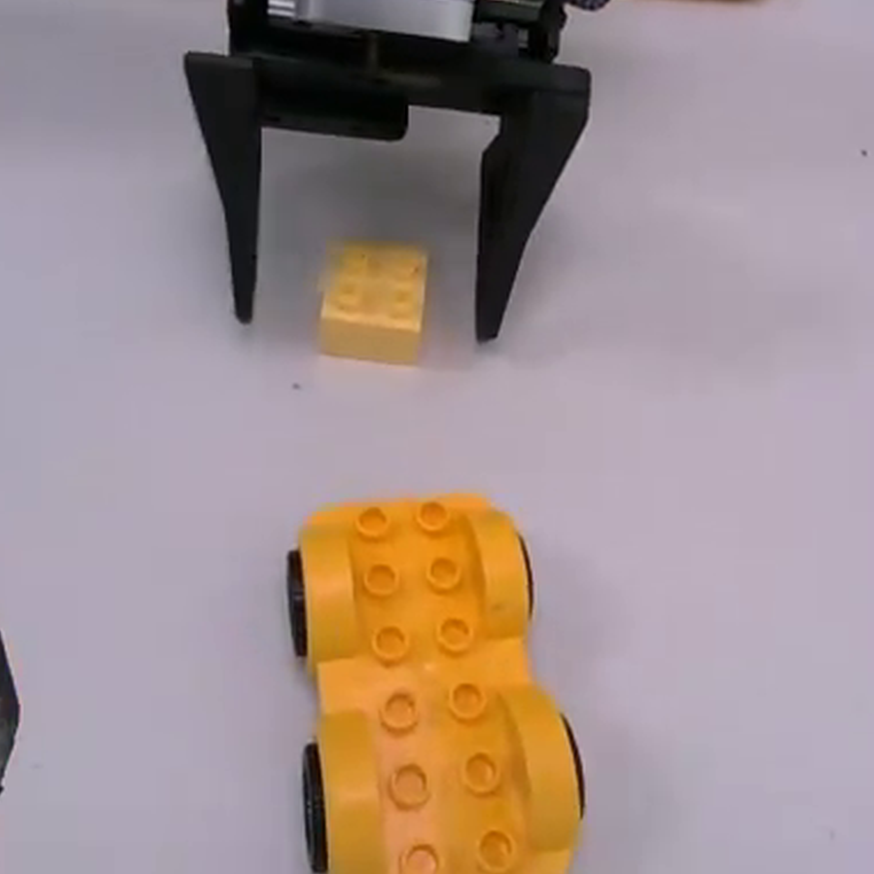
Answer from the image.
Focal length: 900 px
with the block at (370, 317) stationary, does the gripper need to move left to line up with it?
=> yes
If the block at (370, 317) were slid to the yellow vehicle, which way would it move in the image, down or up?
=> down
Does 300 millimetres of forward motion overshoot the block at (370, 317), in terms of where the gripper's fingertips end up?
=> yes
